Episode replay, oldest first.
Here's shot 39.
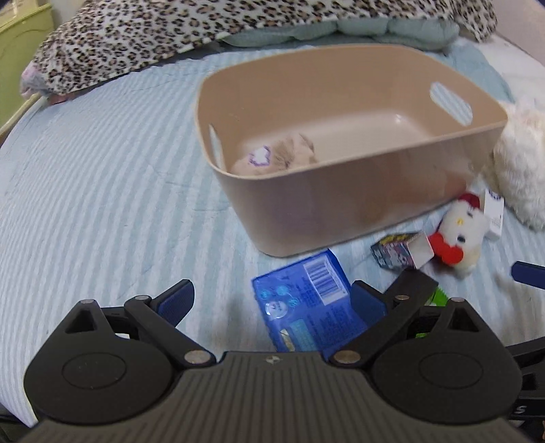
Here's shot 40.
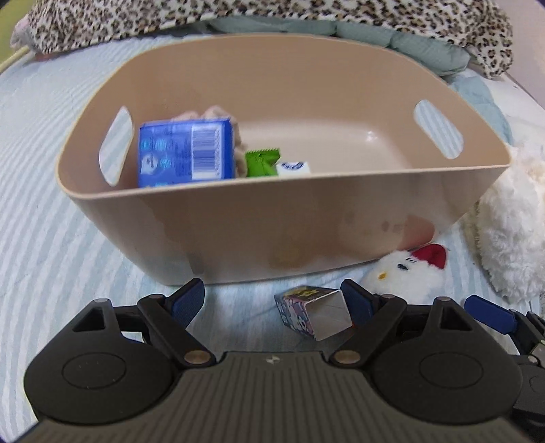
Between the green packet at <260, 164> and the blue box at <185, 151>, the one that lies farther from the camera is the green packet.
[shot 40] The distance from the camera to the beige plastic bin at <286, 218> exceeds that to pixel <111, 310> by 1 inch.
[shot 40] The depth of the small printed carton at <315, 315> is 5 inches.
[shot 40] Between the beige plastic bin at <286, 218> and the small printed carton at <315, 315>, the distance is 2 inches.
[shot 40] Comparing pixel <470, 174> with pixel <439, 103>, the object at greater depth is pixel <439, 103>.
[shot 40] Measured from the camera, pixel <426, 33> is 14 inches away.
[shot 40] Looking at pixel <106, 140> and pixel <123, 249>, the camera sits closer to pixel <123, 249>.
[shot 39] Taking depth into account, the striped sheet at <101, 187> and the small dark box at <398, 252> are 14 inches apart.
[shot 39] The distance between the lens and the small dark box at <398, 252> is 7 inches.
